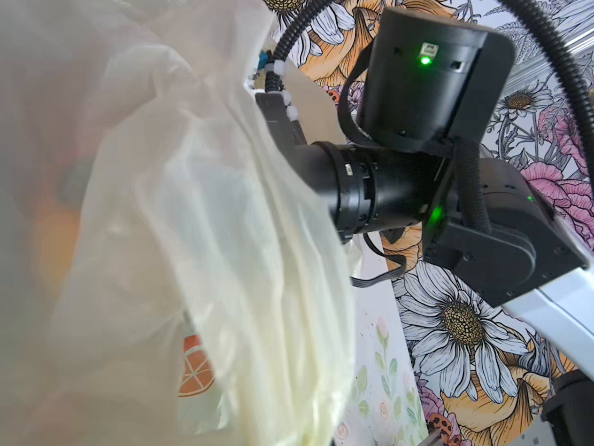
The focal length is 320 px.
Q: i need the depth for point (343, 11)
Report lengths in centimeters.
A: Roughly 61.7 centimeters from the viewpoint.
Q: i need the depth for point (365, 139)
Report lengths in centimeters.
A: Roughly 19.4 centimeters from the viewpoint.
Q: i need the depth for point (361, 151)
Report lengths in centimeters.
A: Roughly 19.1 centimeters from the viewpoint.
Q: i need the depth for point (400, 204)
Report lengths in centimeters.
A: Roughly 19.7 centimeters from the viewpoint.
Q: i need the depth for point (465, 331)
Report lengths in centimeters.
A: Roughly 77.4 centimeters from the viewpoint.
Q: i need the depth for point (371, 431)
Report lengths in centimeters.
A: Roughly 54.4 centimeters from the viewpoint.
